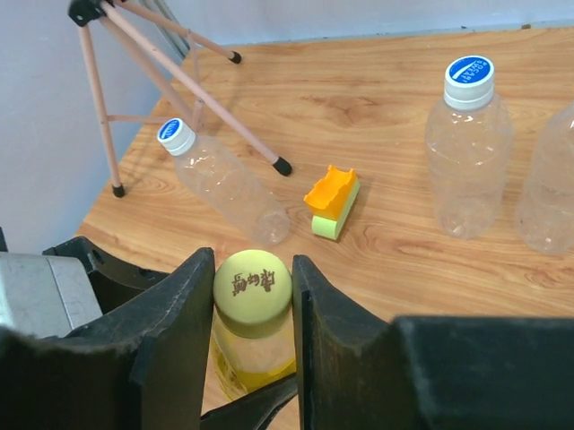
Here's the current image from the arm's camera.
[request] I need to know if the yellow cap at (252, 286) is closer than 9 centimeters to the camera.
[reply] nope
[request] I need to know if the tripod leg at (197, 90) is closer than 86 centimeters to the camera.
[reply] yep
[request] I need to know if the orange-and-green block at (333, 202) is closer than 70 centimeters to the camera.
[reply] yep
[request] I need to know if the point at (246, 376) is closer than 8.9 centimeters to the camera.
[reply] nope
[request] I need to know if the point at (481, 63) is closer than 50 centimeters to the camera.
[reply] yep
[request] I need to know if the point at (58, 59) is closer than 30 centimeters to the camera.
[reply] nope
